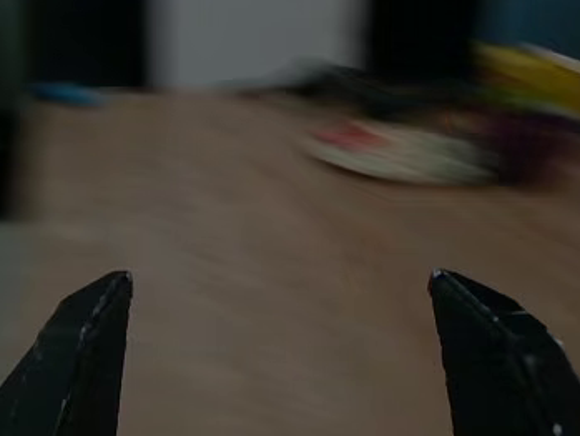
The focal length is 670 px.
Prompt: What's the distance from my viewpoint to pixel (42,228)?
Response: 476 millimeters.

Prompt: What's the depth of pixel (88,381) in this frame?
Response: 80 millimeters.

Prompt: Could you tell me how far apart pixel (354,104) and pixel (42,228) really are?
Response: 493 millimeters.

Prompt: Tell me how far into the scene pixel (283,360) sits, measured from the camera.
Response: 351 millimeters.

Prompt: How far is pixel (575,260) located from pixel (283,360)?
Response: 259 millimeters.

